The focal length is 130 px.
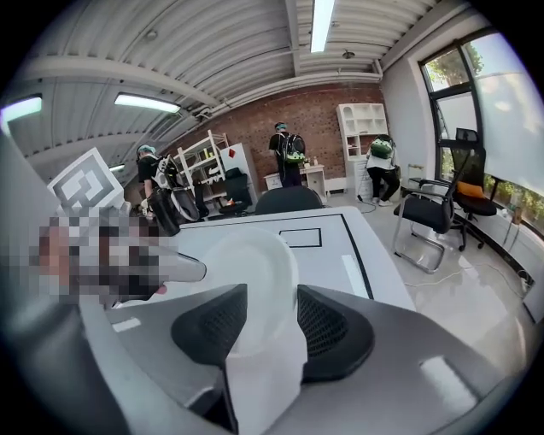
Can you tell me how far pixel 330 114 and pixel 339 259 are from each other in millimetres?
3308

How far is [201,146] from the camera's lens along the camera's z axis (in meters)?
2.593

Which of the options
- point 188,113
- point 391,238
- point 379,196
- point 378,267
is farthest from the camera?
point 188,113

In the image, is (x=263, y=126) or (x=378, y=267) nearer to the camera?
(x=378, y=267)

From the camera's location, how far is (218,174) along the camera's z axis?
2684 mm

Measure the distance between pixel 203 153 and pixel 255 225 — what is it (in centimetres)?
367.3

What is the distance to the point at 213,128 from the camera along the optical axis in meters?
2.768

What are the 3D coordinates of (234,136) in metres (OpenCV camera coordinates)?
(-0.908, -1.972, 2.791)

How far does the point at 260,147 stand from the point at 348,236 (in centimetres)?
312.3

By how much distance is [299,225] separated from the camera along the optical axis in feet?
1.044

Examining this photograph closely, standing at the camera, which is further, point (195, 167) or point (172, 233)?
point (195, 167)

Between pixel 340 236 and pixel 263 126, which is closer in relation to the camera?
pixel 340 236

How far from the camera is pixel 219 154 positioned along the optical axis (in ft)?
8.324

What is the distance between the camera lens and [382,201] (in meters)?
1.814

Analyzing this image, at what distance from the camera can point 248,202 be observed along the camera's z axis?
7.560ft

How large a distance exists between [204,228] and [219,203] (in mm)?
1948

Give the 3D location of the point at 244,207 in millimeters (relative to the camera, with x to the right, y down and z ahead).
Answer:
(-465, -175, 2171)

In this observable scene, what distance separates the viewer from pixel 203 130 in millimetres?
2814

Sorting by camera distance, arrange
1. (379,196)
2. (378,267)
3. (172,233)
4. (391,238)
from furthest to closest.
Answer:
(379,196)
(391,238)
(172,233)
(378,267)

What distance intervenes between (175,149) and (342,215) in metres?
4.677

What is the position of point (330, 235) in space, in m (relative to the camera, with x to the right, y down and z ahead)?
(0.118, 0.036, 0.249)

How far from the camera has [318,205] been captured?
0.677 metres

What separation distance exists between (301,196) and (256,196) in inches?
83.18
